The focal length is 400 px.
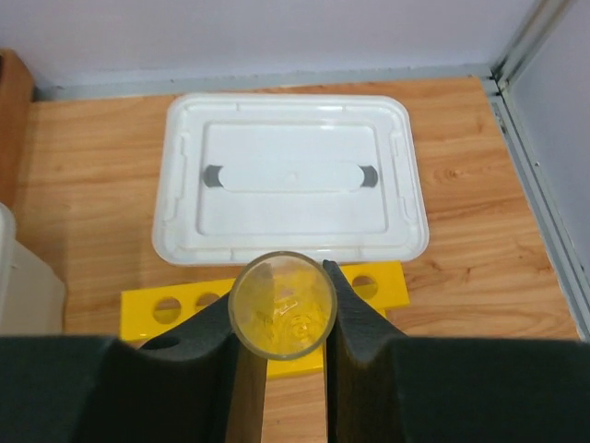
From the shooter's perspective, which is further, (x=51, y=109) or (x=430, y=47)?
(x=430, y=47)

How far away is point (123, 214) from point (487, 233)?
1.350ft

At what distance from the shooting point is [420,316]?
0.408m

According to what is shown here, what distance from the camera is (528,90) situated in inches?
21.20

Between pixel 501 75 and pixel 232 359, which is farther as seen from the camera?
pixel 501 75

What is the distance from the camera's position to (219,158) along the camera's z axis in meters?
0.471

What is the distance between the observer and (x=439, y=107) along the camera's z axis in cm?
51.8

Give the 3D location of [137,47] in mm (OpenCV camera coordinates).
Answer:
(-188, -209, 481)

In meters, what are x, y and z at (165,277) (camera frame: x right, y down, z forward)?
(-0.133, 0.057, 0.415)

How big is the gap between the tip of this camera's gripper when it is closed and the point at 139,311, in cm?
20.8

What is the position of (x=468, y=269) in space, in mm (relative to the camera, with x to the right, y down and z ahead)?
(193, 54, 430)

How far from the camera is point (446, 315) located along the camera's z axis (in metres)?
0.410

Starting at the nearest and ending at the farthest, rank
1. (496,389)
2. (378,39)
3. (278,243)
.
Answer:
(496,389)
(278,243)
(378,39)

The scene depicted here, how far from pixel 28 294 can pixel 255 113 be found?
0.306 metres

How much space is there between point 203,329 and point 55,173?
1.500ft

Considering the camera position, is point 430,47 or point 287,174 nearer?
point 287,174

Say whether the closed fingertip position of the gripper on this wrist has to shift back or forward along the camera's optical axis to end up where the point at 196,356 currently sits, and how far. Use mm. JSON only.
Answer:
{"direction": "back", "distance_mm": 88}

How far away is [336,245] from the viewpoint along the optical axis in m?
0.433

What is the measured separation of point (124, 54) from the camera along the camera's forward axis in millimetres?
489

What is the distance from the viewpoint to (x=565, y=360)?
0.032 meters

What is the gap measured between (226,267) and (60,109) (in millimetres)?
291

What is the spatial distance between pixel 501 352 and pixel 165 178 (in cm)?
45.0

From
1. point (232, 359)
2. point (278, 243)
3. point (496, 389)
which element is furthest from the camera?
point (278, 243)

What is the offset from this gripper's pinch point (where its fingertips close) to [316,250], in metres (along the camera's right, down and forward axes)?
(0.023, 0.013, 0.280)

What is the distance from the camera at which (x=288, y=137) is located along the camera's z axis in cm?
48.6

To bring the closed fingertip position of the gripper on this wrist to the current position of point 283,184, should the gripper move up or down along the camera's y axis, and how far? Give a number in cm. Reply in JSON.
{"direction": "up", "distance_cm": 6.2}

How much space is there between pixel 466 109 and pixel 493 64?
116 mm
